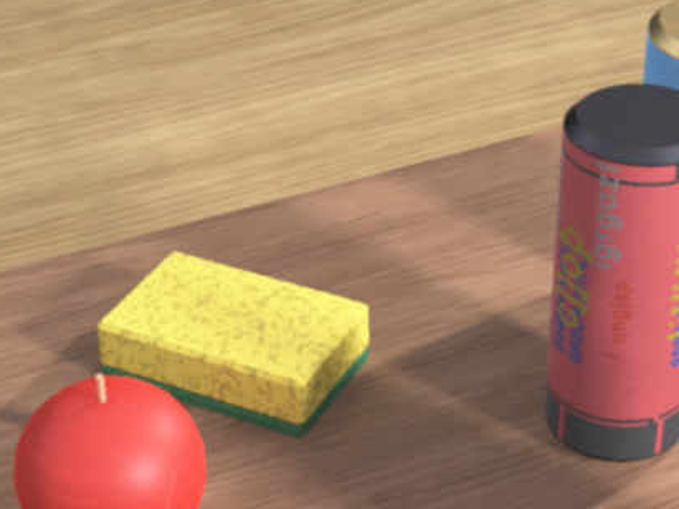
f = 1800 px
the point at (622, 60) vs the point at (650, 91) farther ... the point at (622, 60)
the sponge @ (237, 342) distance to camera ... 68.7 cm
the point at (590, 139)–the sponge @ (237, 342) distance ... 16.6 cm
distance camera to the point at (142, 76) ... 258.3 cm
